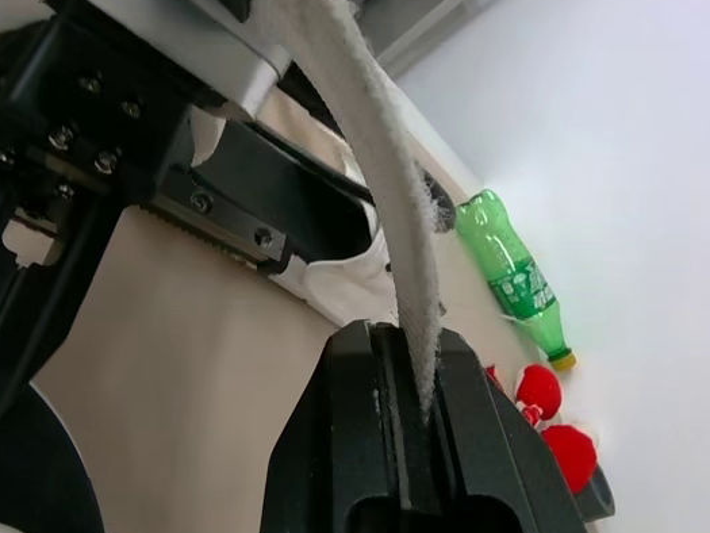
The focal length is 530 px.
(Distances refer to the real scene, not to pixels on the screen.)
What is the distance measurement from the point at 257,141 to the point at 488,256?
1.354 ft

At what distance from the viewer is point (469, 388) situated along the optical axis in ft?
0.22

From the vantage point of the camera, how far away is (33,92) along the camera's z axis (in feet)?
0.35

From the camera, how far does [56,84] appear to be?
10.9cm

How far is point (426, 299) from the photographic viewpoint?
69 mm

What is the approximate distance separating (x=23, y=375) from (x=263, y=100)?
0.08 metres

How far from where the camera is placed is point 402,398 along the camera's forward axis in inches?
2.64

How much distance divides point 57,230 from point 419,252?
0.10 m

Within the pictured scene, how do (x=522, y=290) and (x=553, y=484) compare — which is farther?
(x=522, y=290)

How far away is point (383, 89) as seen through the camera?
0.06m

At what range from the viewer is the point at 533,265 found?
2.081 feet

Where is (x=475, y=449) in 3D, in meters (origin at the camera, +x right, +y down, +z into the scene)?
(0.014, 0.021, 0.060)

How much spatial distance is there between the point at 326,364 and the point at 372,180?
0.98 inches

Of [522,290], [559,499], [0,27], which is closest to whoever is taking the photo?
[559,499]

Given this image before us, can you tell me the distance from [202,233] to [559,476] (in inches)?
8.99

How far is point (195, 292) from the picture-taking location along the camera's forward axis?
255 mm

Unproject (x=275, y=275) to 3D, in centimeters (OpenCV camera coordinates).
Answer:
(-4.4, 0.5, 29.6)

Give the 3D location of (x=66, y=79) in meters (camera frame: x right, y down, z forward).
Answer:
(-0.060, -0.039, 0.110)

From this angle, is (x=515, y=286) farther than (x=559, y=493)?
Yes

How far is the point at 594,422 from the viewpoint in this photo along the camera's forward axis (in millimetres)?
676

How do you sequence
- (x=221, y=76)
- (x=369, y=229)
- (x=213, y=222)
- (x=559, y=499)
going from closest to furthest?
(x=559, y=499) < (x=221, y=76) < (x=213, y=222) < (x=369, y=229)

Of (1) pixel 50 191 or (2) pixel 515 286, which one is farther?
(2) pixel 515 286

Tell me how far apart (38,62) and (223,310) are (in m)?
0.17
